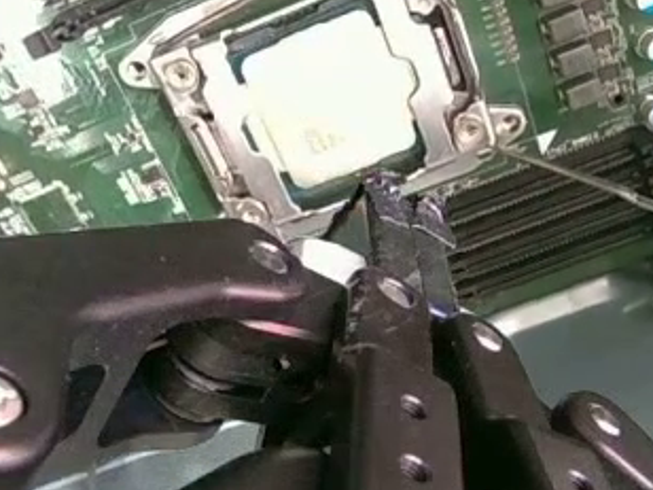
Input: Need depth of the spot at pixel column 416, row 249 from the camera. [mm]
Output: 146 mm
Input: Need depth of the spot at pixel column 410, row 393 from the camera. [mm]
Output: 94 mm
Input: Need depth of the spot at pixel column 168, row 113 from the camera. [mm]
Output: 245 mm
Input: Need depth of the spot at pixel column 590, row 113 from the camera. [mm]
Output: 250 mm
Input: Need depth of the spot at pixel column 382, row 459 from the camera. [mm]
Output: 80 mm
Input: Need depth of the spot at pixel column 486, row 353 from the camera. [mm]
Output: 121 mm
